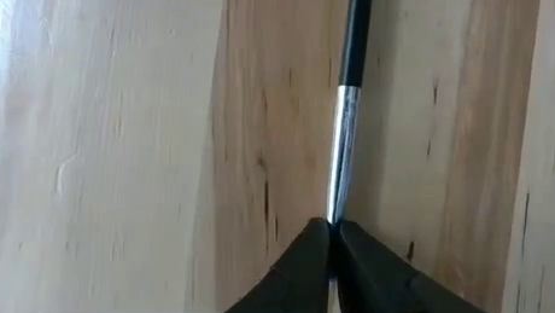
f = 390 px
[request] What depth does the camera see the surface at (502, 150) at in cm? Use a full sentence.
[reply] The surface at (502, 150) sits 7.8 cm from the camera.
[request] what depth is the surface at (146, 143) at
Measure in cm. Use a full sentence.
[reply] Measured from the camera, the surface at (146, 143) is 9.5 cm away.
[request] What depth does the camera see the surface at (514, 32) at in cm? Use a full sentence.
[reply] The camera is separated from the surface at (514, 32) by 7.7 cm.
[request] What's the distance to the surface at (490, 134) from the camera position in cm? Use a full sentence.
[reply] Measured from the camera, the surface at (490, 134) is 7.9 cm away.
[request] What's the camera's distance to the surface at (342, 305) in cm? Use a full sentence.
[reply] The depth at the surface at (342, 305) is 8.8 cm.
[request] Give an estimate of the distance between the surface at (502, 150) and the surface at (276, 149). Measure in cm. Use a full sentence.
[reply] The vector from the surface at (502, 150) to the surface at (276, 149) has a length of 4.8 cm.
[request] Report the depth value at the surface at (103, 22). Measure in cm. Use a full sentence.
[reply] From where the picture was taken, the surface at (103, 22) is about 9.6 cm away.
